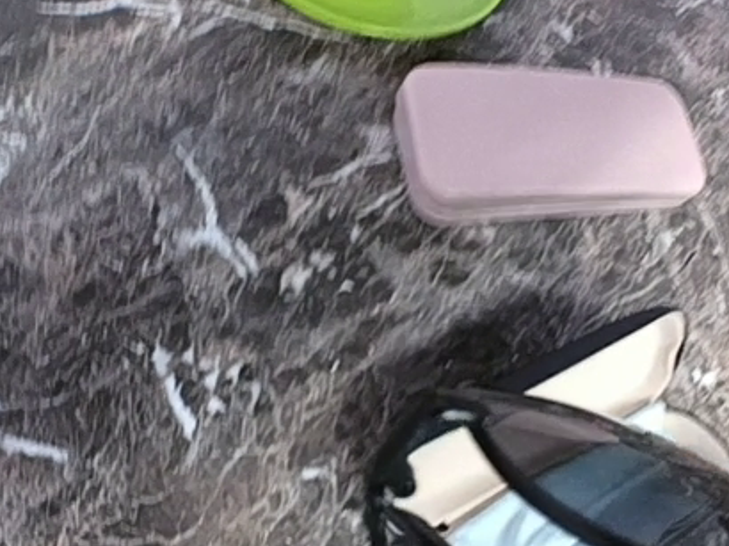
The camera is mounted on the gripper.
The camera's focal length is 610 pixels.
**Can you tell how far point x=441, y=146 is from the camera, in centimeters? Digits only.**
26.1

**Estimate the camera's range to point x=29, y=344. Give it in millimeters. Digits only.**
233

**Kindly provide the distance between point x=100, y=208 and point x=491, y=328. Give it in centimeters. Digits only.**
18.5

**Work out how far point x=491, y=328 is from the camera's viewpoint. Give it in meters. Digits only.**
0.275

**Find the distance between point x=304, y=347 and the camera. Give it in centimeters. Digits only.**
25.6

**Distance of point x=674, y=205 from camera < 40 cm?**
Yes

